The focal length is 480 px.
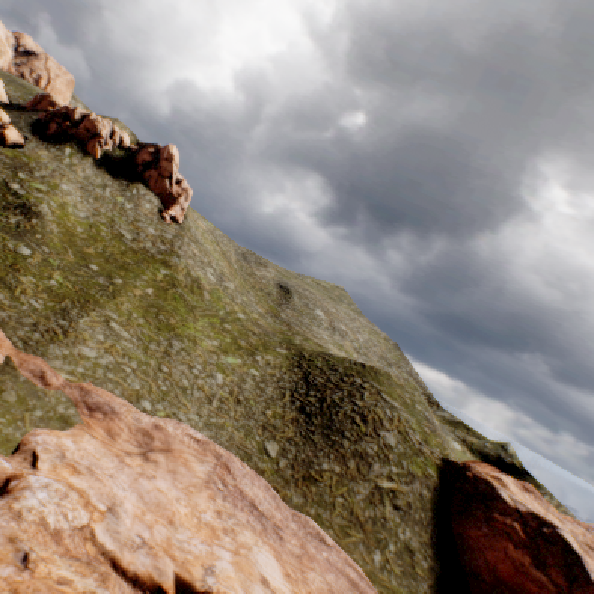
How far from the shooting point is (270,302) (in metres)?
71.2

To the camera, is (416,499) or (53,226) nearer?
(416,499)

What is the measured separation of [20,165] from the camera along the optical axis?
5139 cm

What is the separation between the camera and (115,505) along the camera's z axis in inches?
848

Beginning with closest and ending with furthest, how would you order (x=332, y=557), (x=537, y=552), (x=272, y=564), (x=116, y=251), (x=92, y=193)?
(x=272, y=564) < (x=332, y=557) < (x=537, y=552) < (x=116, y=251) < (x=92, y=193)

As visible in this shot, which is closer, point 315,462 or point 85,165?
point 315,462

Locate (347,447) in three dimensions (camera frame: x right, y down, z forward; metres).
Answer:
(3.68, 11.76, 39.32)

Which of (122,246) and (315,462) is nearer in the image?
(315,462)

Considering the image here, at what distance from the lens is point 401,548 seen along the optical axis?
116ft

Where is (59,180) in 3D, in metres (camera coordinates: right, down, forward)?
(-28.38, -13.98, 53.65)

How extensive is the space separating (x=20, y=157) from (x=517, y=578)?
61.5 m

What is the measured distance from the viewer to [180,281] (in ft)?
171

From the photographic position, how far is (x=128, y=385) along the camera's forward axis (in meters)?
32.6

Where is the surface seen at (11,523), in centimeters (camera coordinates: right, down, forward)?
(-1015, 806, 1598)

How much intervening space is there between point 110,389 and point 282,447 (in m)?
13.9

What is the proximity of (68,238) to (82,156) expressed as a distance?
19880 millimetres

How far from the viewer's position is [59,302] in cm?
3618

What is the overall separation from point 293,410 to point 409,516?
11320 mm

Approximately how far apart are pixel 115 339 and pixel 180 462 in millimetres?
12411

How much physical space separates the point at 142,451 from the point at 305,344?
31.9m

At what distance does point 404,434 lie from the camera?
43446 millimetres

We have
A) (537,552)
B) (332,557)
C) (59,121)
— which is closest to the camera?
(332,557)

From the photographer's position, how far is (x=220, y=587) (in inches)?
792
